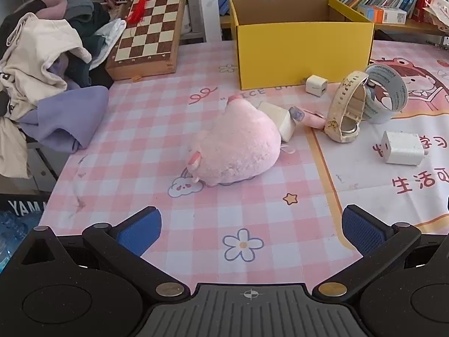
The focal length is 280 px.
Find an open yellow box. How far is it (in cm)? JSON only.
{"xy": [304, 48], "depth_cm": 43.2}
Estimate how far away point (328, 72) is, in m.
0.469
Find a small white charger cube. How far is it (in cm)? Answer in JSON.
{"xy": [316, 86], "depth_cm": 44.1}
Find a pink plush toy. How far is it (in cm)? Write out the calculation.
Location: (237, 145)
Opposite edges: (210, 127), (263, 173)
Size in pixels = √((263 - 210)² + (173 - 127)²) = 70 px
True size ≈ 7.6 cm
Distance = focal length × true size / size in pixels = 280 × 7.6 / 70 = 30.4 cm
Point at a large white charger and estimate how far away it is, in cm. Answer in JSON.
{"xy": [403, 148], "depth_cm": 31.5}
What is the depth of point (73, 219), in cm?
28.0
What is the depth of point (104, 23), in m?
0.578
